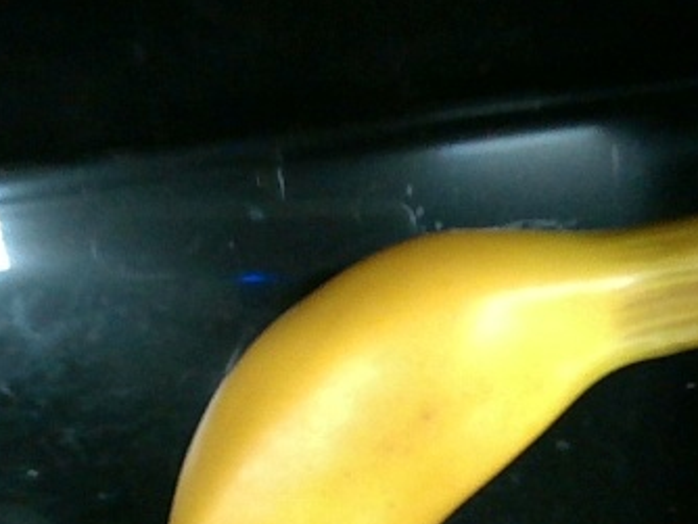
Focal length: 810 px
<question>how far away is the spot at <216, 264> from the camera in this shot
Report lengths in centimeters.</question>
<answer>15.0 centimeters</answer>
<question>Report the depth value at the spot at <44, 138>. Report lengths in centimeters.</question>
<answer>14.3 centimeters</answer>
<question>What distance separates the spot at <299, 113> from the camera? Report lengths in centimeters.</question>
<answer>14.8 centimeters</answer>
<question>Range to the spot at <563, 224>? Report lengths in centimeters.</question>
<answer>15.6 centimeters</answer>
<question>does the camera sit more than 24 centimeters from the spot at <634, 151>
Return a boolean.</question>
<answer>False</answer>
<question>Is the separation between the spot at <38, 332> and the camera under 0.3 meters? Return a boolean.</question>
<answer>True</answer>
